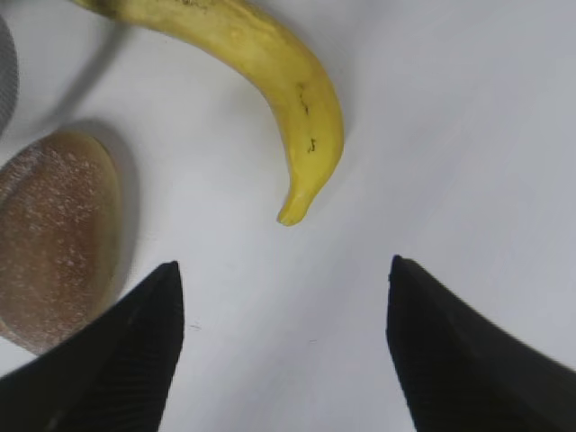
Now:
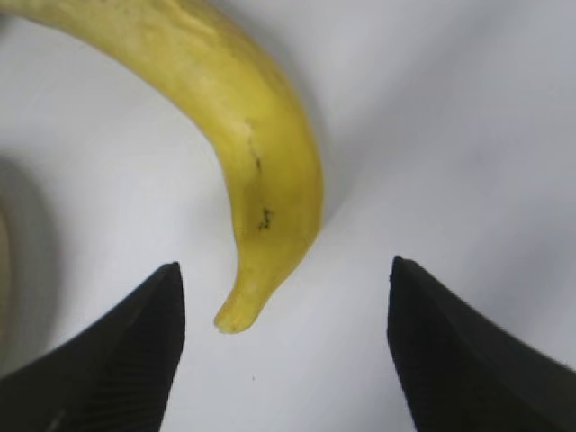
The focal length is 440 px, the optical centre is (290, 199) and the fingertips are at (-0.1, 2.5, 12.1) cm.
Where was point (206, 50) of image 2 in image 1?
[271, 41]
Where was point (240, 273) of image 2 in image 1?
[294, 183]
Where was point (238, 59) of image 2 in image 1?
[290, 45]
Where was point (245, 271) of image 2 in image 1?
[297, 181]
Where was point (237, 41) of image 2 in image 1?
[288, 35]
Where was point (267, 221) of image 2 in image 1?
[313, 146]
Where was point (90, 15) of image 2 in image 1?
[194, 23]
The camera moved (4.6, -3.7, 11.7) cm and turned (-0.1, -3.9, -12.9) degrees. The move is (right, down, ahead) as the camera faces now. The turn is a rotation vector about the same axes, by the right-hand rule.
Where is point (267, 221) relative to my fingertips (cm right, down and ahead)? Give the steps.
Match in image 1: (313, 146)
Lens distortion: small
Without the rotation = (313, 146) rotated by (0.1, 3.9, 12.9) degrees = (354, 155)
Parallax in x = 354 - 267 = 87 px
Pixels from centre = 354 - 290 = 64 px
Depth = (focal length * move right - pixels from centre * move ahead) / parallax = (440 * 4.6 - 64 * 11.7) / 87 = (2024 - 748.8) / 87 = 1275.2 / 87 = 14.7 cm
Right of the camera = (x - centre x) * depth / focal length = (267 - 290) * 14.7 / 440 = -0.8 cm
Down from the camera = (y - centre y) * depth / focal length = (221 - 199) * 14.7 / 440 = 0.7 cm
From the fingertips = (right, down, depth) - fingertips = (-0.8, 0.7, 14.7) - (-0.1, 2.5, 12.1) = (-0.7, -1.8, 2.6) cm
Between the fingers? no
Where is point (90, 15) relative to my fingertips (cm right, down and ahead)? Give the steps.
Match in image 1: (194, 23)
Lens distortion: small
Without the rotation = (194, 23) rotated by (0.1, 3.9, 12.9) degrees = (266, 10)
Parallax in x = 266 - 90 = 176 px
Pixels from centre = 266 - 290 = -24 px
Depth = (focal length * move right - pixels from centre * move ahead) / parallax = (440 * 4.6 - (-24) * 11.7) / 176 = (2024 - (-280.8)) / 176 = 2304.8 / 176 = 13.1 cm
Right of the camera = (x - centre x) * depth / focal length = (90 - 290) * 13.1 / 440 = -6.0 cm
Down from the camera = (y - centre y) * depth / focal length = (15 - 199) * 13.1 / 440 = -5.5 cm
From the fingertips = (right, down, depth) - fingertips = (-6.0, -5.5, 13.1) - (-0.1, 2.5, 12.1) = (-5.9, -8.0, 1.0) cm
Between the fingers? no
